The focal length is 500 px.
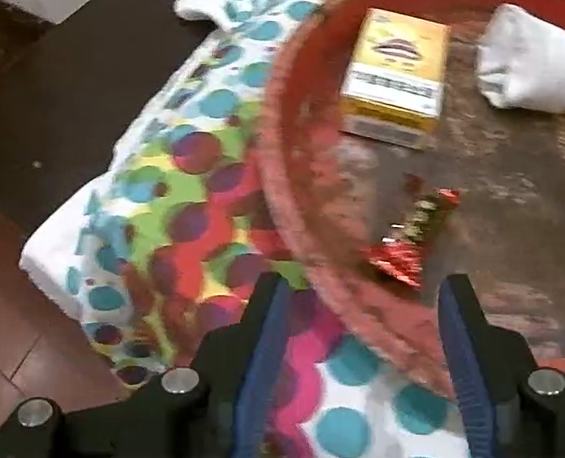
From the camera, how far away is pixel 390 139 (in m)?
0.270

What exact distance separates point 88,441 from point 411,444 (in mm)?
158

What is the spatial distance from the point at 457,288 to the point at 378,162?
0.169 metres

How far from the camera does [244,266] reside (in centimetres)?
23.9

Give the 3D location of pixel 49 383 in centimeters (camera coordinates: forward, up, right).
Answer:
(81.6, -29.1, -43.2)

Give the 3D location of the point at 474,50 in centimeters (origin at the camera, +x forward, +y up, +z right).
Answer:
(31.6, 12.5, 13.4)

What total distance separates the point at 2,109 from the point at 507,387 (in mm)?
575

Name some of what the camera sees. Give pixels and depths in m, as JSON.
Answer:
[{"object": "dark table", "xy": [79, 95], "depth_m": 0.503}, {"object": "red foil snack wrapper", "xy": [412, 238], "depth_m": 0.222}, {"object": "white rolled sock", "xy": [534, 70], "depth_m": 0.257}, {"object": "yellow box", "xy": [394, 76], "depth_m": 0.260}]

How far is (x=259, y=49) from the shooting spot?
0.317 metres

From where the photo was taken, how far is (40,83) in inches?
20.31

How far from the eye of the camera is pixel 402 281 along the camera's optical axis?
220 mm

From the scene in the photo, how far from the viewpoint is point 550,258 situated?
0.235 metres

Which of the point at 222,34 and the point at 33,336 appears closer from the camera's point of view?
the point at 222,34

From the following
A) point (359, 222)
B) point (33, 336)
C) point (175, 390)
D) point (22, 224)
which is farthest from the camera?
point (33, 336)

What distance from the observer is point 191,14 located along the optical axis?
55.0 cm

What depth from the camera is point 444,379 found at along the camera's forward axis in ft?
0.565

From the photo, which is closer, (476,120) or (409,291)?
(409,291)

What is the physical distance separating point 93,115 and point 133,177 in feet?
0.867
